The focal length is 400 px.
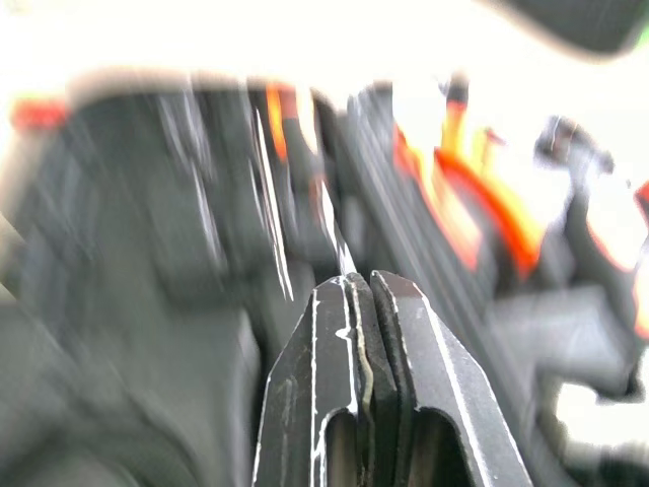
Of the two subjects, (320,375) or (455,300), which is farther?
(455,300)

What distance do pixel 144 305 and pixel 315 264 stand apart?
0.054 m

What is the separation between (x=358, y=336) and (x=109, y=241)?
0.110 metres

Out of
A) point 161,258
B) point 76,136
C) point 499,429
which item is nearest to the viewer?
point 499,429

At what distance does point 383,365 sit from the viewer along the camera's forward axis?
0.206 feet

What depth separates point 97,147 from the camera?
173 mm

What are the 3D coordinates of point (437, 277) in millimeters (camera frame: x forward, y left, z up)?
(130, -38, -10)

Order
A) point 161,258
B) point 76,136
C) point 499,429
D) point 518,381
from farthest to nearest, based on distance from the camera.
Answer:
point 76,136, point 161,258, point 518,381, point 499,429

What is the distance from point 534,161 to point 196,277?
0.486ft

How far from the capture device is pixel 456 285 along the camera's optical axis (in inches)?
4.98

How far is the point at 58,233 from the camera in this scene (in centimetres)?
14.0

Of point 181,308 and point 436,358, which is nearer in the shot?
point 436,358

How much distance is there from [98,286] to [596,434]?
150mm

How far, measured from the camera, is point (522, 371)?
109 millimetres

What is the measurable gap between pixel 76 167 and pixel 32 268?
0.051 meters

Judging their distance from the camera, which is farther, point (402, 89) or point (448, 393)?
point (402, 89)

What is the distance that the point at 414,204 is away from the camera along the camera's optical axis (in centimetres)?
15.3

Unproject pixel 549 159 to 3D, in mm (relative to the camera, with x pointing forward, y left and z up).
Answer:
(175, -101, 39)

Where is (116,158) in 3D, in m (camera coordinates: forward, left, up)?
(0.162, 0.083, 0.036)

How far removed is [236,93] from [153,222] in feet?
0.275

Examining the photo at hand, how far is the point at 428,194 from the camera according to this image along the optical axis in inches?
6.20

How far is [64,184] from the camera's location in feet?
0.507

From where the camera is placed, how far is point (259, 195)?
0.487 feet
